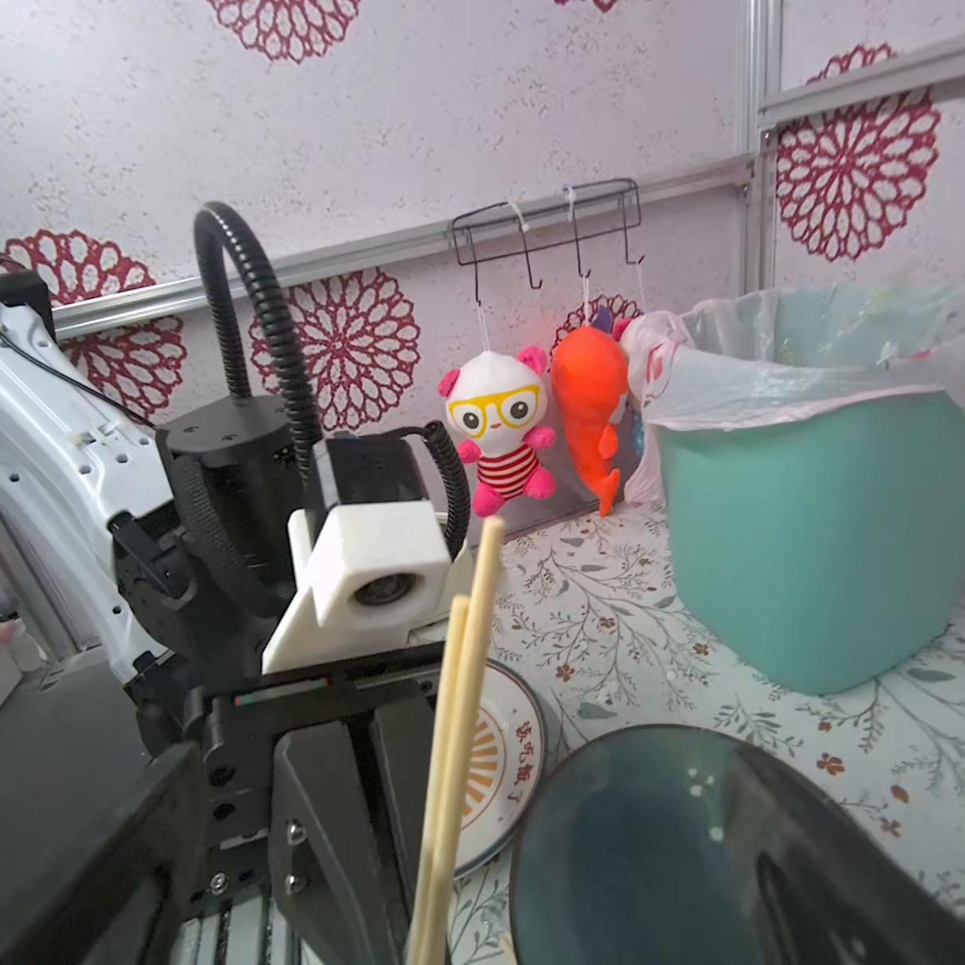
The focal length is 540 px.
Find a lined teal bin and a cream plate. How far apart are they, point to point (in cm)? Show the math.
Lined teal bin: pixel (823, 514), depth ≈ 35.7 cm
Cream plate: pixel (507, 738), depth ≈ 44.9 cm
Difference in the image plane ≈ 27.1 cm
Depth difference = 44.9 − 35.7 = 9.2 cm
Straight-line distance = √(difference in the image plane² + depth difference²) = √(27.1² + 9.2²) = 28.6 cm
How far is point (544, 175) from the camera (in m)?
0.675
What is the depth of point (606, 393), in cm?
67.6
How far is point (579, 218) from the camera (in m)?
0.684
